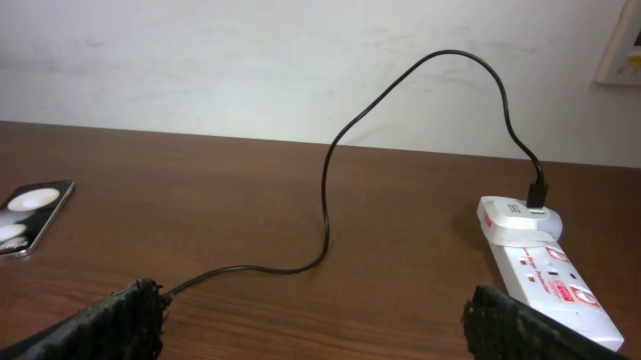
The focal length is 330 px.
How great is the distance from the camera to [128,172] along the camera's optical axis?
0.525 meters

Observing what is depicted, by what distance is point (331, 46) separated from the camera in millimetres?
552

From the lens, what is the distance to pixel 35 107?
70.1 cm

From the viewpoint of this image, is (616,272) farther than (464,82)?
No

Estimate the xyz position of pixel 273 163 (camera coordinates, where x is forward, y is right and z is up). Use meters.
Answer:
(0.561, -0.075, 0.027)

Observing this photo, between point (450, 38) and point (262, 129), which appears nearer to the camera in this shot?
point (450, 38)

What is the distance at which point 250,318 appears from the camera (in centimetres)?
28.9

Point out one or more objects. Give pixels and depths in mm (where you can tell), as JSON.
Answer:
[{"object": "socket strip", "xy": [546, 270], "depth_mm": 306}, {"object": "cable", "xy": [325, 209]}]

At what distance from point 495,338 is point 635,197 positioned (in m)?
0.589

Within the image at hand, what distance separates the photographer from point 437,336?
275 mm

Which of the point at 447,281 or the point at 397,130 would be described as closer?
the point at 447,281

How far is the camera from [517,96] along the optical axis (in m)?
0.543

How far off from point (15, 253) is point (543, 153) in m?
0.783

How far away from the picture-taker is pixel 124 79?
640mm

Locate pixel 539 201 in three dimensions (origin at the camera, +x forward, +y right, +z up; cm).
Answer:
(33.2, 22.9, -2.3)

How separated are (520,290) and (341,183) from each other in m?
0.275

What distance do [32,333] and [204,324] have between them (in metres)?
0.143

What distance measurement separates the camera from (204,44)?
584 millimetres
